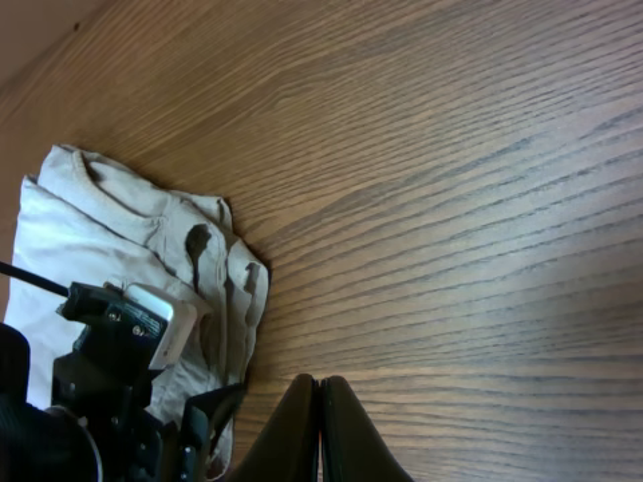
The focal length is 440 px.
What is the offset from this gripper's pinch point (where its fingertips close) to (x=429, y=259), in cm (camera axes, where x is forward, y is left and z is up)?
(17.8, -6.8, 2.3)

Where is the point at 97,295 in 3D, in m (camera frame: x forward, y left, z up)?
(0.256, 0.133, -0.032)

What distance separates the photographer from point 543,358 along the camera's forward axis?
0.242m

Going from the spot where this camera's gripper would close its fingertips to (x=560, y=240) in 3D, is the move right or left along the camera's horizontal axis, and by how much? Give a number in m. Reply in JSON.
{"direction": "right", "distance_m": 0.131}

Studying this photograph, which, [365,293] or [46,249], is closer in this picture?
[365,293]

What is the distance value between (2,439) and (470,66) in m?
0.297

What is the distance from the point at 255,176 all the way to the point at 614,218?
0.772 feet

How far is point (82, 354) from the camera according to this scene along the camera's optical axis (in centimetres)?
26.0

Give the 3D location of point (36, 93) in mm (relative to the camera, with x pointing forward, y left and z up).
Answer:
(489, 326, 169)

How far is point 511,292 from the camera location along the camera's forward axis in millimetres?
250

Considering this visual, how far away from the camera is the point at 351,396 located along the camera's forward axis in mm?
80

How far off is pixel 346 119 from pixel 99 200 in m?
0.233

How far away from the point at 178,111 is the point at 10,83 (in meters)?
0.299

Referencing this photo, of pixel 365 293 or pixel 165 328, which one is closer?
pixel 165 328

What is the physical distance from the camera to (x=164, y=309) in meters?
0.254

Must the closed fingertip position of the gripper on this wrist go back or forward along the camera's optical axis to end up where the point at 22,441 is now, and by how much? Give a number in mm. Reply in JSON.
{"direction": "forward", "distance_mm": 94}

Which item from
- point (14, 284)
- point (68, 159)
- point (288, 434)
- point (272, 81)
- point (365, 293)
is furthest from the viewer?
point (14, 284)

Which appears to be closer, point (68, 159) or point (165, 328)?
point (165, 328)

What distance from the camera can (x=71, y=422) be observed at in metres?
0.229

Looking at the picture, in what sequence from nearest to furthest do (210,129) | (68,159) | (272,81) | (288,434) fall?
(288,434)
(272,81)
(210,129)
(68,159)

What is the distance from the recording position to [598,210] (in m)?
0.227

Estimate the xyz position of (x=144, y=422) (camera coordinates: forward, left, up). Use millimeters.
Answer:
(251, 103, -106)

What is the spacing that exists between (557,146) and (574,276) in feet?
0.232

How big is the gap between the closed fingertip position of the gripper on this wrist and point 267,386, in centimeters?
26.1

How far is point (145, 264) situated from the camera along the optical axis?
36.5 cm

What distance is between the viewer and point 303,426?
0.068m

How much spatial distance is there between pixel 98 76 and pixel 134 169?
0.110 m
